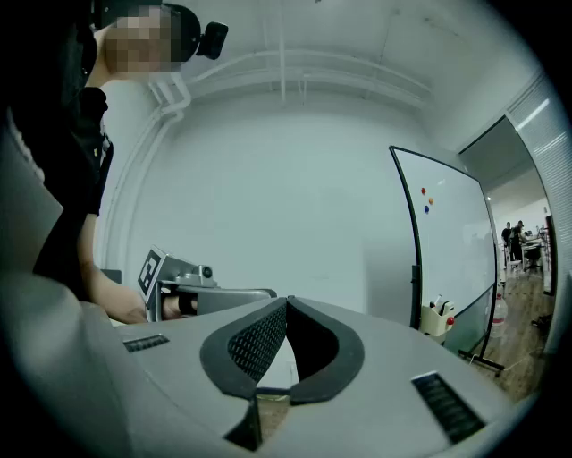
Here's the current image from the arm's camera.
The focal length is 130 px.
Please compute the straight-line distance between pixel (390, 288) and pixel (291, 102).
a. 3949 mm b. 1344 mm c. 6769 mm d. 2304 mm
d
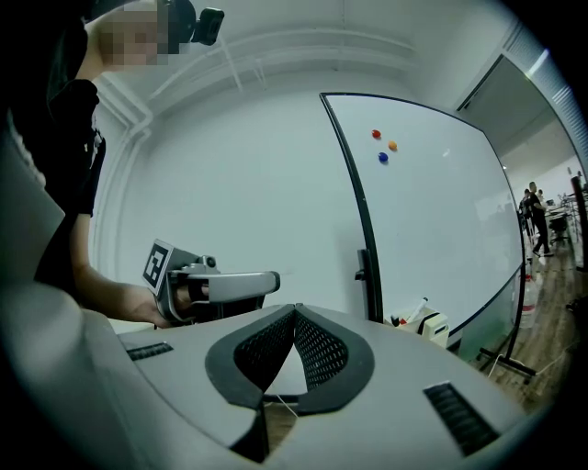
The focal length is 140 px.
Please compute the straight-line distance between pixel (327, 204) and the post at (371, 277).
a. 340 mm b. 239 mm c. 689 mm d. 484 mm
c
